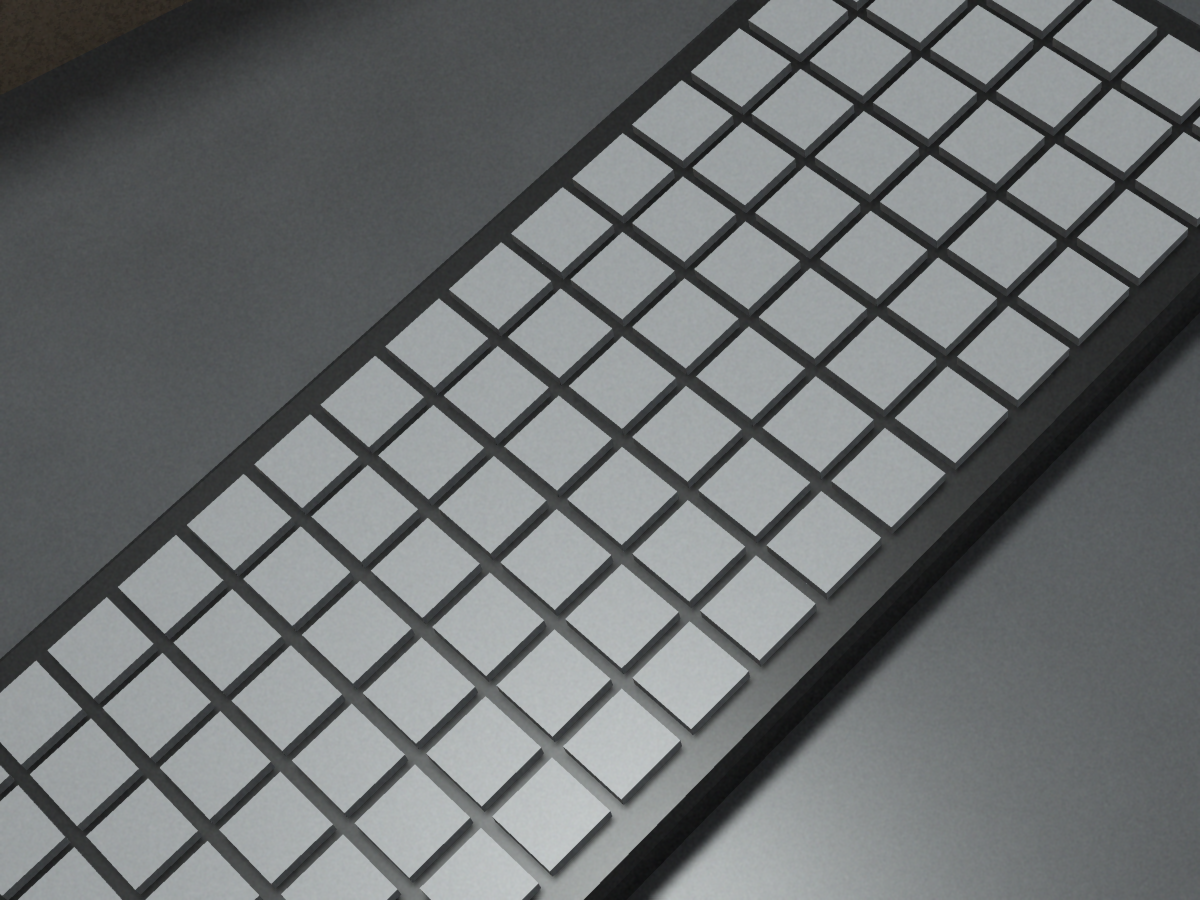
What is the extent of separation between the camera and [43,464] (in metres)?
0.490

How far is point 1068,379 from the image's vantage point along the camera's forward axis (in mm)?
443

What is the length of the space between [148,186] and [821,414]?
182mm

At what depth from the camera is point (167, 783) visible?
16.96 inches

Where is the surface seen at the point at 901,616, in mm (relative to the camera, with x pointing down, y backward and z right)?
(33, -436, 60)

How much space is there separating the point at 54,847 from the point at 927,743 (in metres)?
0.171

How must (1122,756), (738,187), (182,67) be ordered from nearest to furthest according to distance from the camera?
(1122,756)
(738,187)
(182,67)

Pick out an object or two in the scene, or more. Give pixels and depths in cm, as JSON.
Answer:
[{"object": "keyboard", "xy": [625, 470], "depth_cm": 44.6}]

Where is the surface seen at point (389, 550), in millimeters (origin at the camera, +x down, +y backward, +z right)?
(21, -449, -43)

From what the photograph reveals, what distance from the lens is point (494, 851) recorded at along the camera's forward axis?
0.410 m

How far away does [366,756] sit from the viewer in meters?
0.424

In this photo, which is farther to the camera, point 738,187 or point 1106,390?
point 738,187

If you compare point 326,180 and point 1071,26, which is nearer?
point 1071,26

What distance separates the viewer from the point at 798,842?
1.376ft

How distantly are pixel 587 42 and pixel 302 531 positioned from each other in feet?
0.488

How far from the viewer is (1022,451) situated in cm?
43.7

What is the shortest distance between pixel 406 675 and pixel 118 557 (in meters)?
0.072

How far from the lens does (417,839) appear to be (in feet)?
1.357
